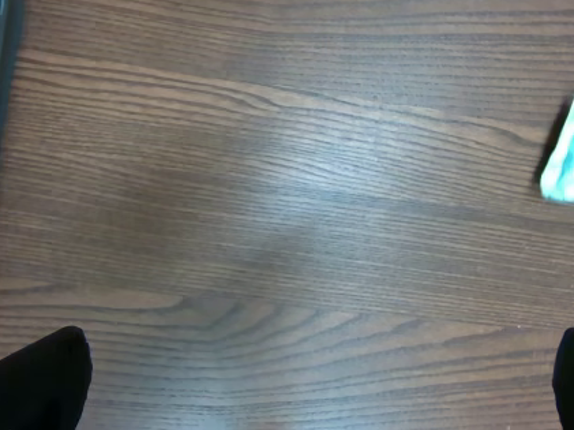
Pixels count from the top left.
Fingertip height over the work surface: 24.0 centimetres
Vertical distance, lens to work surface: 33.5 centimetres
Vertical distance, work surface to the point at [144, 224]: 0.0 centimetres
